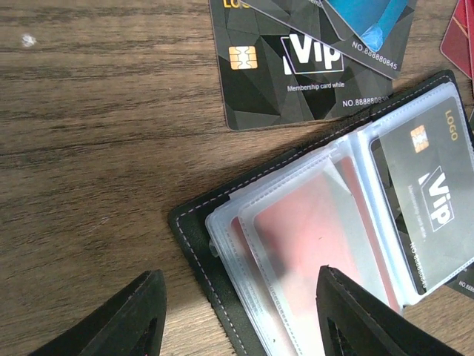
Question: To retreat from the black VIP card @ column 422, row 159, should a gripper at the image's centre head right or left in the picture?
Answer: left

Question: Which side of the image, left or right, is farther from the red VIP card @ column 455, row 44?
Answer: left

